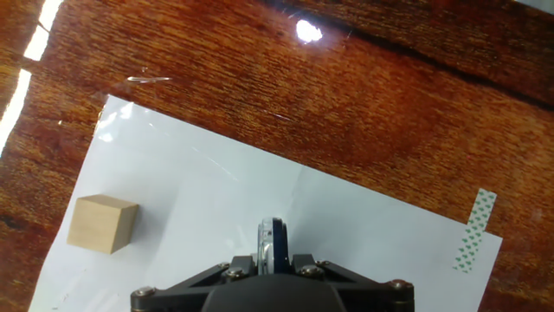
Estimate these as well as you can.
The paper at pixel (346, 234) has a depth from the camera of 27.9 cm.
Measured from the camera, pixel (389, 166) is 28.0 cm away.
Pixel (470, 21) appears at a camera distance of 28.2 cm.
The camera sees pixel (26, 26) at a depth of 28.5 cm.
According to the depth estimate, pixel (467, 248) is 27.8 cm from the camera.
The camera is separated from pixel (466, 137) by 28.0 cm.
